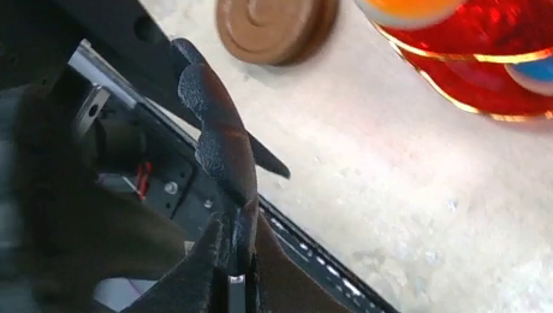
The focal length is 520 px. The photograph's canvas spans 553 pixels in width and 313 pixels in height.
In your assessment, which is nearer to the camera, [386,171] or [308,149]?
[386,171]

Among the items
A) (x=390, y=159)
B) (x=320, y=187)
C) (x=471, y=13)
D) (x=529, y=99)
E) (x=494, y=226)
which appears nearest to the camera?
(x=471, y=13)

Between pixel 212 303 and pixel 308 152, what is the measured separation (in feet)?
1.335

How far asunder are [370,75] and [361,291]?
0.608 feet

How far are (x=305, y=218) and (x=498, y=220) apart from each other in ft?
0.541

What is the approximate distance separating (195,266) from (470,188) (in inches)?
13.62

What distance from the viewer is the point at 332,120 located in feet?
1.553

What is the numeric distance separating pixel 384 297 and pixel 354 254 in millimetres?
43

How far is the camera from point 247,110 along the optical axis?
1.731 feet

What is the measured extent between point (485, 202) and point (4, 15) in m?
0.353

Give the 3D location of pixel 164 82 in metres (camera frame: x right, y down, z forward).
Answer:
(-0.038, -0.025, 0.176)

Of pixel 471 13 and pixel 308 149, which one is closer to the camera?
pixel 471 13

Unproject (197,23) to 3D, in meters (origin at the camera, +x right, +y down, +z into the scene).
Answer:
(-0.087, -0.145, 0.570)

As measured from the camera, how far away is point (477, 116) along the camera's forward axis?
0.404 metres

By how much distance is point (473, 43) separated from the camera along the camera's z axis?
0.908 ft

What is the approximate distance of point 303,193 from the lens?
0.488m

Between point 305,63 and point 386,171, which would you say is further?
point 305,63

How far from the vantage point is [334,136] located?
1.548 feet

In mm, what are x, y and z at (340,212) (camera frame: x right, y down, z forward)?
(56, 50, 467)

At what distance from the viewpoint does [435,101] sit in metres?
0.422

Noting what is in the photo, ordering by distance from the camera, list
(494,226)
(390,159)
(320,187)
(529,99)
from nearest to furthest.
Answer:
(529,99)
(494,226)
(390,159)
(320,187)

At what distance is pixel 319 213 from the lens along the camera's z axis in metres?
0.478

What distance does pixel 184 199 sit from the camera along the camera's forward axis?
0.568m
